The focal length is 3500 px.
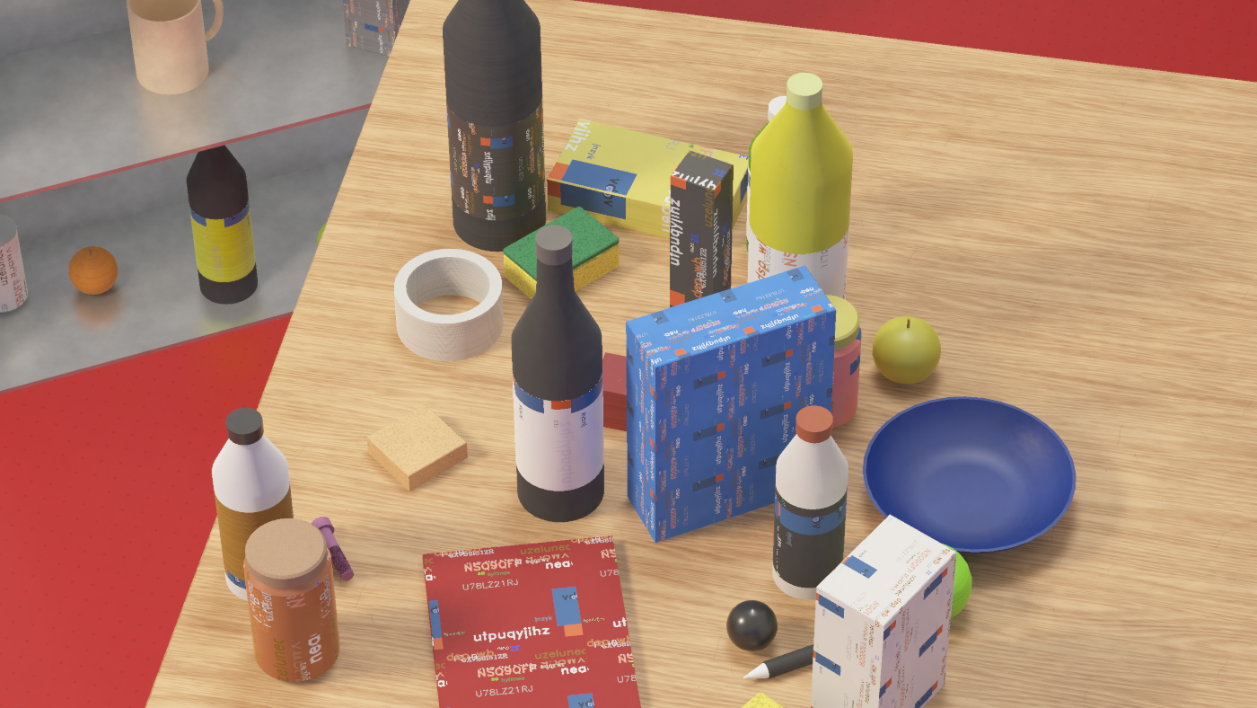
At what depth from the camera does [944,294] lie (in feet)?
10.57

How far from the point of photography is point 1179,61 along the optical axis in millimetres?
4897

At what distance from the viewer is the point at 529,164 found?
3207mm

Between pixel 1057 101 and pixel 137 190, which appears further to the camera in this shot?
pixel 137 190

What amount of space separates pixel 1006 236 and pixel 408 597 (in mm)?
700

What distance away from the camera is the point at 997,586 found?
2.97m

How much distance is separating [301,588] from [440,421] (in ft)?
1.01

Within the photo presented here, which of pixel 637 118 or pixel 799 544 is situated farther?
pixel 637 118

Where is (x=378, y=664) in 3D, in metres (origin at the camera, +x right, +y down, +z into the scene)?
(-0.208, 0.258, 2.913)

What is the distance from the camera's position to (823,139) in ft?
9.76

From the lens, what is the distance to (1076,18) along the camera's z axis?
4965mm

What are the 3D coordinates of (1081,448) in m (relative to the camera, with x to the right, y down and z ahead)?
(0.399, 0.083, 3.083)

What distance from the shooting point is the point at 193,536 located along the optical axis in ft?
14.02

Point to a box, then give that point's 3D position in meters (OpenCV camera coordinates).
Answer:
(700, 227), at (0.064, -0.111, 3.074)

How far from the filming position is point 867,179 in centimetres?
333.5

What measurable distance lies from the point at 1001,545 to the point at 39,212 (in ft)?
6.55

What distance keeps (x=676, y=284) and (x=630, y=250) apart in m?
0.14

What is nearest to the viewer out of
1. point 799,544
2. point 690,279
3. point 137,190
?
point 799,544
